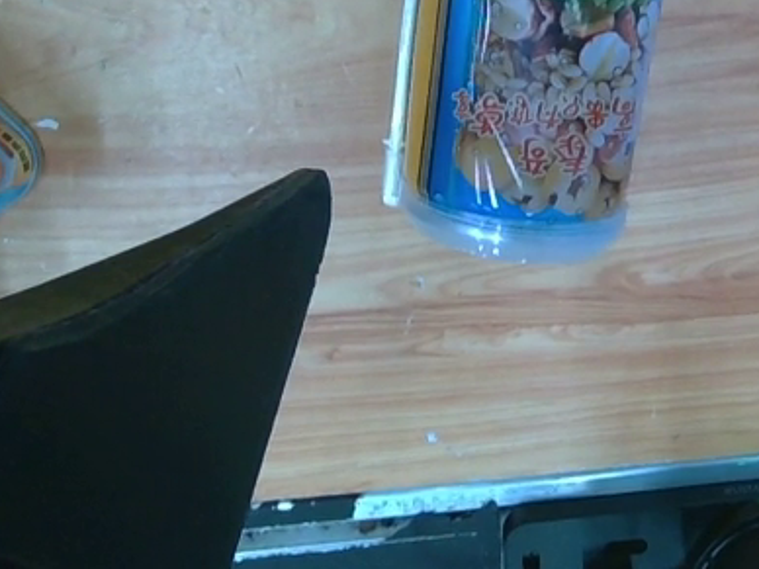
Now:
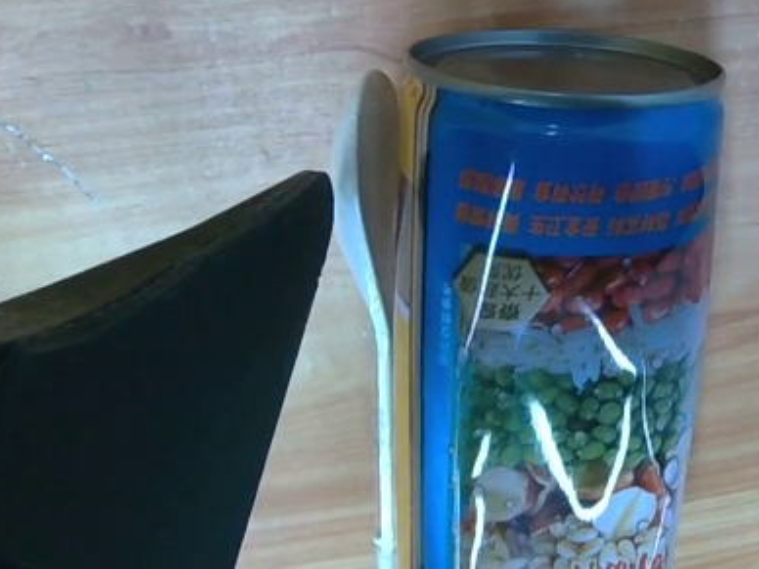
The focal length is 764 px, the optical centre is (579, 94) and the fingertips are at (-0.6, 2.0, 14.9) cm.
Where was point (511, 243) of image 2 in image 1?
out of view
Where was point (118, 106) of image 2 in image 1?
out of view
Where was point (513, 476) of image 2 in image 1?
[523, 1]
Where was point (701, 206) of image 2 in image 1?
out of view
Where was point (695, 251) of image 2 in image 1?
out of view
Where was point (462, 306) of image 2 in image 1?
out of view
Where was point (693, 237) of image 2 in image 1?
out of view
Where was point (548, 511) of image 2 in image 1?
[547, 41]
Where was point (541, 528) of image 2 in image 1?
[540, 56]
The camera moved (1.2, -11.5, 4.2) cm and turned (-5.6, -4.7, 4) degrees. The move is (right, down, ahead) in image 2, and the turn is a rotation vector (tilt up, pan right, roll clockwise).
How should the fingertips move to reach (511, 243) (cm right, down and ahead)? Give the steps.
In image 1: out of view, so can't triangulate
Depth by eye ≈ 13.1 cm
Right of the camera = (x - centre x) × depth / focal length = (511 - 579) × 13.1 / 764 = -1.2 cm
Down from the camera = (y - centre y) × depth / focal length = (243 - 94) × 13.1 / 764 = 2.6 cm
Offset = (right, down, depth) - fingertips = (-1.2, 2.6, 13.1) - (-0.6, 2.0, 14.9) = (-0.6, 0.6, -1.8) cm
Would the fingertips close on that exact spot? yes
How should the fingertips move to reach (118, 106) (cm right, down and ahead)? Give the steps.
In image 1: out of view, so can't triangulate
Depth by eye ≈ 18.5 cm
Right of the camera = (x - centre x) × depth / focal length = (118 - 579) × 18.5 / 764 = -11.2 cm
Down from the camera = (y - centre y) × depth / focal length = (106 - 94) × 18.5 / 764 = 0.3 cm
Offset = (right, down, depth) - fingertips = (-11.2, 0.3, 18.5) - (-0.6, 2.0, 14.9) = (-10.6, -1.7, 3.6) cm
Would the fingertips close on that exact spot? no
